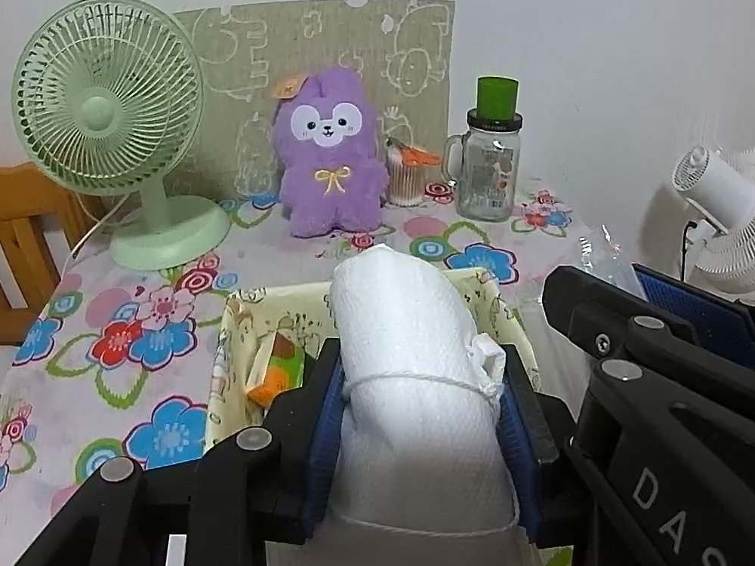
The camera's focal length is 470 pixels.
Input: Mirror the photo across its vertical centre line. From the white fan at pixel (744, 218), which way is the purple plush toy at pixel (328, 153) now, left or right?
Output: Right
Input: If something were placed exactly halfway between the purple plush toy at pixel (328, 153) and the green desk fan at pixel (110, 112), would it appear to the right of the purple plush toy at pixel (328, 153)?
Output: No
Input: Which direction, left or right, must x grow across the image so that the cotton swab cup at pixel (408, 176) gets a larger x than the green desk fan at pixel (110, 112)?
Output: Right
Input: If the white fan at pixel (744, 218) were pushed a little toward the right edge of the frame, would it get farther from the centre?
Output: Yes
